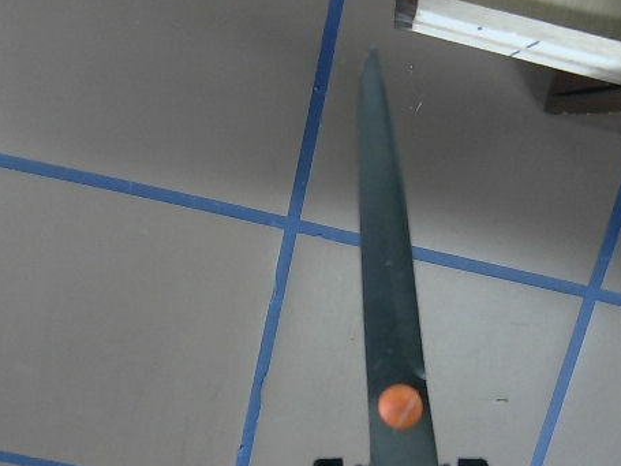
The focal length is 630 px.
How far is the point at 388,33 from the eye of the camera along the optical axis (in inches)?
17.77

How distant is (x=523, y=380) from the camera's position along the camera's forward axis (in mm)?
494

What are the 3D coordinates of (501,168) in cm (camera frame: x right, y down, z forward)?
(14.2, -4.8, 46.4)

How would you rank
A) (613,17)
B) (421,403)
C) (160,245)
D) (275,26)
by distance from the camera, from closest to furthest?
(421,403), (613,17), (275,26), (160,245)

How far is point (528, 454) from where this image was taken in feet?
1.659

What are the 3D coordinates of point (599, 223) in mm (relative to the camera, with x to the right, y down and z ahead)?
(219, -8, 467)

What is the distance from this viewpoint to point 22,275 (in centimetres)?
49.9

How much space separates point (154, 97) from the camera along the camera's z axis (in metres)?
0.468

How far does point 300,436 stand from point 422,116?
0.272m

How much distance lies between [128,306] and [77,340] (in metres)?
0.051

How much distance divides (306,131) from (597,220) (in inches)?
9.02

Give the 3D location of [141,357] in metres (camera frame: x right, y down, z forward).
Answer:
(-0.134, 0.099, 0.507)

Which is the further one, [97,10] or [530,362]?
[530,362]

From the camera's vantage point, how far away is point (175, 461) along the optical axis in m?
0.522

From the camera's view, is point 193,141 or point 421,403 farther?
point 193,141

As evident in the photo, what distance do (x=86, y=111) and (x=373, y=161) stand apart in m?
0.355

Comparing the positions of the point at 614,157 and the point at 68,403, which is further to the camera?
the point at 68,403

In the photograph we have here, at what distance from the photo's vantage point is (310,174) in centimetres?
47.3

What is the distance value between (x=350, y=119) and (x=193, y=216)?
0.138 metres

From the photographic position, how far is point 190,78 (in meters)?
0.465

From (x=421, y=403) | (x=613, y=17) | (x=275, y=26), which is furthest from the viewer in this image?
(x=275, y=26)

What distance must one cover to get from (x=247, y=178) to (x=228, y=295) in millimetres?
93

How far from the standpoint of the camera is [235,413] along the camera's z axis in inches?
20.14
